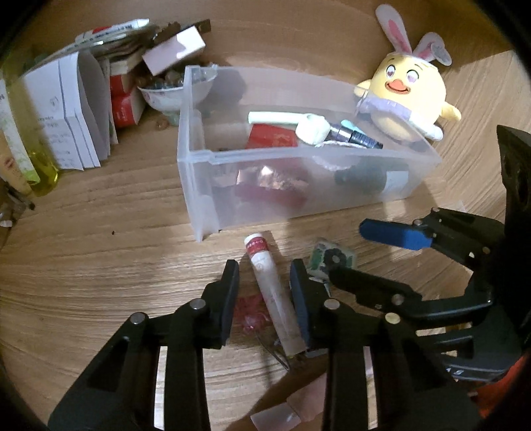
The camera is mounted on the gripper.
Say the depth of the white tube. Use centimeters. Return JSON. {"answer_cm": 11.7}
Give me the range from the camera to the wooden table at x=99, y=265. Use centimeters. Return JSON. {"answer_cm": 11.4}
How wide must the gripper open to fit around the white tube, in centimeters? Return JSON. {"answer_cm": 1.5}
